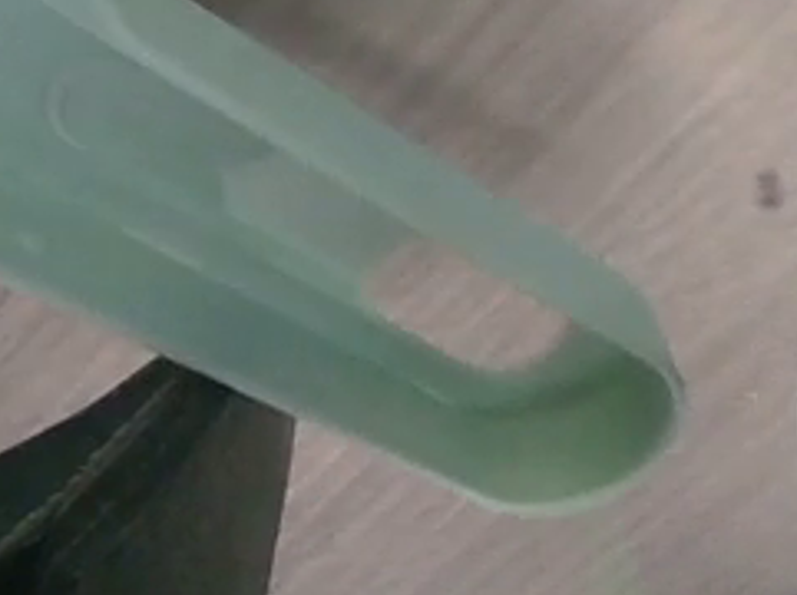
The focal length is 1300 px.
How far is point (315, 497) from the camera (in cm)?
21.2
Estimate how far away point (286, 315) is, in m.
0.128
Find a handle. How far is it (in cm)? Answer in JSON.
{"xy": [97, 147], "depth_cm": 11.4}
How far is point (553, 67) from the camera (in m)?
0.160
